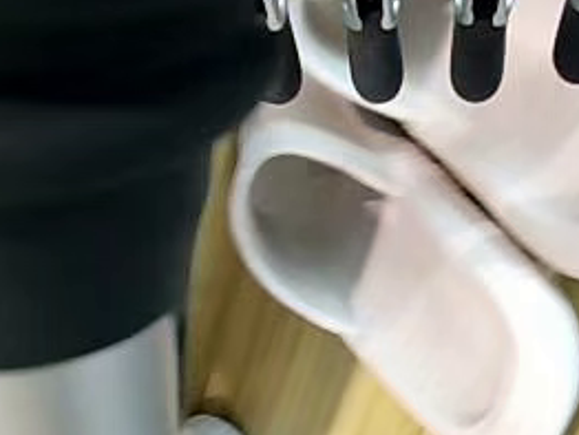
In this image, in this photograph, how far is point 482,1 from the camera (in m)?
0.14

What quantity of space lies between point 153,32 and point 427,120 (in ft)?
0.76

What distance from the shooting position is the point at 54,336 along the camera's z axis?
0.172 feet

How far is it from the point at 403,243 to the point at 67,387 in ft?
0.83

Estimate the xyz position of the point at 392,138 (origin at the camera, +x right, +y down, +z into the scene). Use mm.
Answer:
(45, -34, 294)

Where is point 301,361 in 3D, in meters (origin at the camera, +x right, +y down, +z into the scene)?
(0.008, 0.085, 0.407)

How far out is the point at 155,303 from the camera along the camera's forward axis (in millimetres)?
58

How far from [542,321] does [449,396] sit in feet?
0.19

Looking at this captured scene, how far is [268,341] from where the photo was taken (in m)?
0.43

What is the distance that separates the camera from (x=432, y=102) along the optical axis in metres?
0.27

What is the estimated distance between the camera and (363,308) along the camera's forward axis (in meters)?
0.32

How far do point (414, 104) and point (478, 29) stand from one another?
0.12 m

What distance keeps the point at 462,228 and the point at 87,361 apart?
9.27 inches

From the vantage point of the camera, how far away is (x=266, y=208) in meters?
0.32

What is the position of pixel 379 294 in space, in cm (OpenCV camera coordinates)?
(4.1, 3.5, 31.2)

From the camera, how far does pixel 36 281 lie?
5.0 cm

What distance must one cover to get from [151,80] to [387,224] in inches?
10.20

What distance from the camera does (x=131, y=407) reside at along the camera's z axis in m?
0.06
